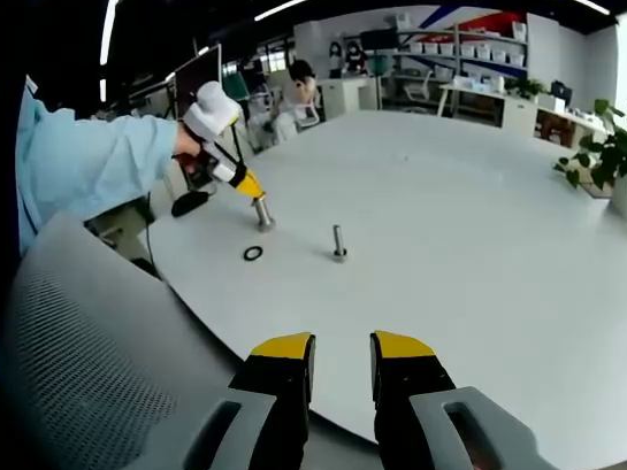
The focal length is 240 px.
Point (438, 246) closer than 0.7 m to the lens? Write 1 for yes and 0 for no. 1
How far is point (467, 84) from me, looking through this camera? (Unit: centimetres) approximately 213.3 cm
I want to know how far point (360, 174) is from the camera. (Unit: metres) approximately 0.562 m
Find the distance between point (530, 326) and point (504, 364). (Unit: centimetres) approximately 6.9 cm
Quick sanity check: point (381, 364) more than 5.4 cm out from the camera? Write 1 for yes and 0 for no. 1
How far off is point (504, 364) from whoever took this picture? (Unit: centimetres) approximately 17.7 cm
